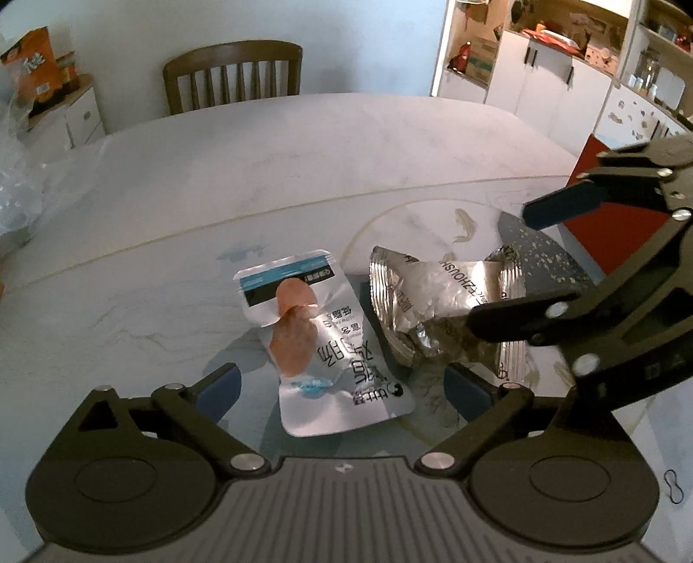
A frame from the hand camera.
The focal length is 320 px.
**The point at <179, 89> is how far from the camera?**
0.737 m

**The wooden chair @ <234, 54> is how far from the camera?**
0.737 m

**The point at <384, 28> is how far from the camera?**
0.866 m

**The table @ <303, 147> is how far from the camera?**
0.332 m

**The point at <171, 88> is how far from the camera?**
0.703 m

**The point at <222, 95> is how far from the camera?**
0.837 m

